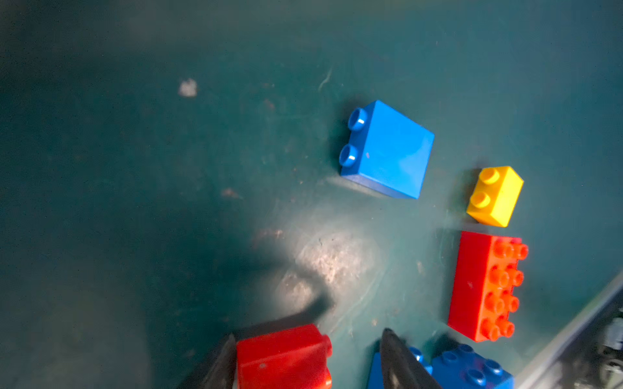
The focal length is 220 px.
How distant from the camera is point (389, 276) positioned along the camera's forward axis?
0.129m

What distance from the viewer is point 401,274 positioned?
13.3 cm

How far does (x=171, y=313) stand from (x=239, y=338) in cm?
3.1

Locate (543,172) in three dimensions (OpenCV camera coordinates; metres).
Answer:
(0.191, -0.025, 0.177)

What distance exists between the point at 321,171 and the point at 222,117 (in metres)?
0.048

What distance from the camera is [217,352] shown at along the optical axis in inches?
3.08

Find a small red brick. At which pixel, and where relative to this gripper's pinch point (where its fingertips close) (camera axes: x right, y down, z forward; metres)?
(283,357), offset (-0.009, 0.007, -0.005)

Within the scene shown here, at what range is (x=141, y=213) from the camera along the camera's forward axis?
8.1 centimetres

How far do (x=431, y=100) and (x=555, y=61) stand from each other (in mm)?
131

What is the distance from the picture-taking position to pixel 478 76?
0.452 feet

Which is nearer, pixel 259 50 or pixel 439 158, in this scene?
pixel 259 50

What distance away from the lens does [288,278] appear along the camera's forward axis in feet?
0.346

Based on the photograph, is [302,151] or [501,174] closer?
[302,151]

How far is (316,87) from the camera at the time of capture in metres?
0.100

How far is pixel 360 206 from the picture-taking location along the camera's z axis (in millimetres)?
116

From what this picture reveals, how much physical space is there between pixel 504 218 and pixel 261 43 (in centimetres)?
16.9

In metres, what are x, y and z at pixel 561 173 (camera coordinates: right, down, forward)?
(0.219, -0.027, 0.188)

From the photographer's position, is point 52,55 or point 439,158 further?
point 439,158

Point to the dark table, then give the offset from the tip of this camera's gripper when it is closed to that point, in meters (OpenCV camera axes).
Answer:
(134, 168), offset (-0.062, -0.063, -0.015)
